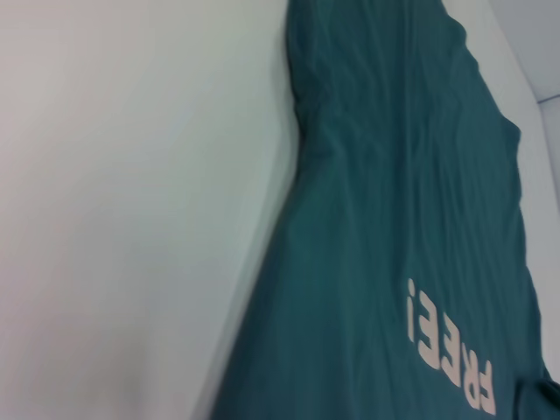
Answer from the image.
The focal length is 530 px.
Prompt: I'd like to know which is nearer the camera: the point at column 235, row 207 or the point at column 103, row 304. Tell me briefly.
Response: The point at column 103, row 304 is in front.

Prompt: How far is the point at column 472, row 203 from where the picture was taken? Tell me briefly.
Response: Approximately 57.3 centimeters.

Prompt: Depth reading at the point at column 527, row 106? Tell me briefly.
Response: I'd say 104.2 centimeters.

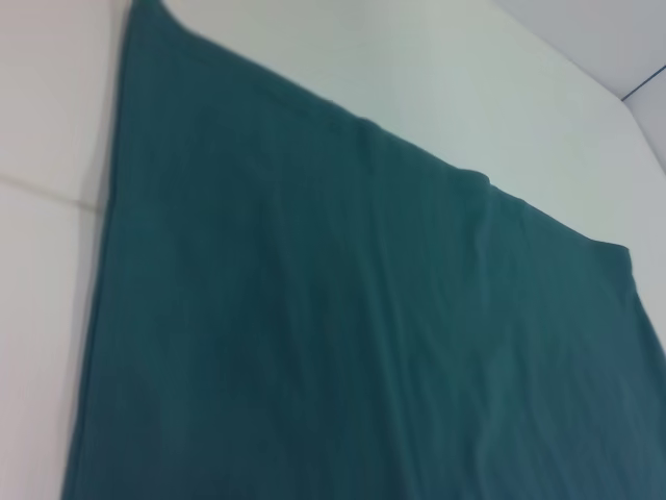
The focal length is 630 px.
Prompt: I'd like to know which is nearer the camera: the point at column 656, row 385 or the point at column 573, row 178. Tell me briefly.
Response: The point at column 656, row 385 is in front.

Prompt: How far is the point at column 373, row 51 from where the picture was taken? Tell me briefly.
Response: Approximately 55.9 centimeters.

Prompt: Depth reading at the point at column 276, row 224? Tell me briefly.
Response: I'd say 35.9 centimeters.

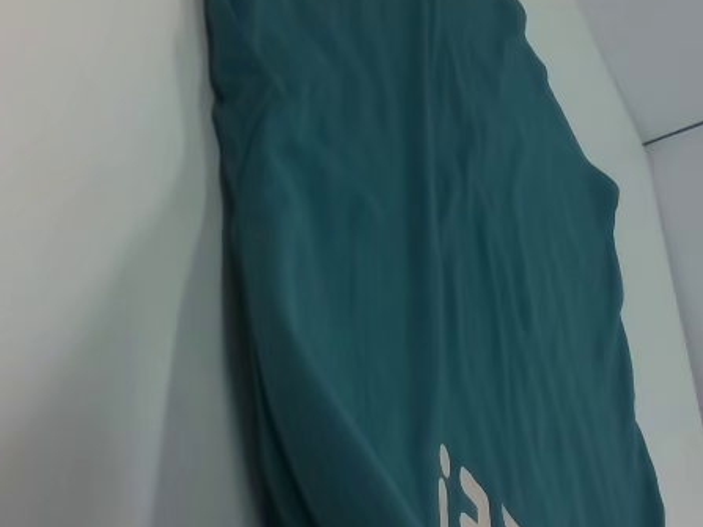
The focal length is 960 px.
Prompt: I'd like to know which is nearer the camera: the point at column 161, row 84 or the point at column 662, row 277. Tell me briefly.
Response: The point at column 161, row 84 is in front.

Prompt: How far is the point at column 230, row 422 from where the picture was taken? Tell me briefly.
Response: Approximately 26.1 centimeters.

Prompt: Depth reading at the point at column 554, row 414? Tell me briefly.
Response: I'd say 52.8 centimeters.

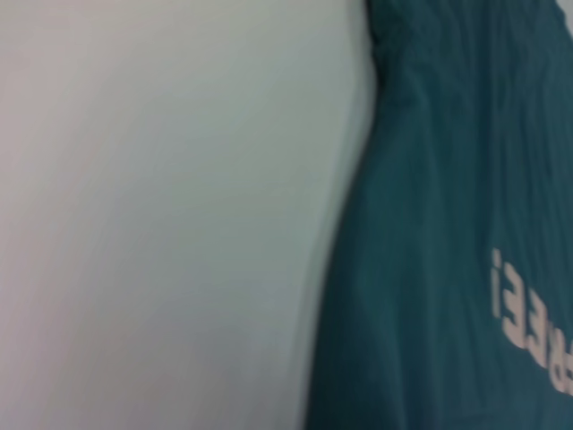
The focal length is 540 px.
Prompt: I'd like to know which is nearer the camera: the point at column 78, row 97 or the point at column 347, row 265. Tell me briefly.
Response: The point at column 78, row 97 is in front.

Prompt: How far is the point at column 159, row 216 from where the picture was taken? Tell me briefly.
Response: Approximately 16.7 centimeters.

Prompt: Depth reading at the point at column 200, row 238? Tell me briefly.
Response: I'd say 17.7 centimeters.

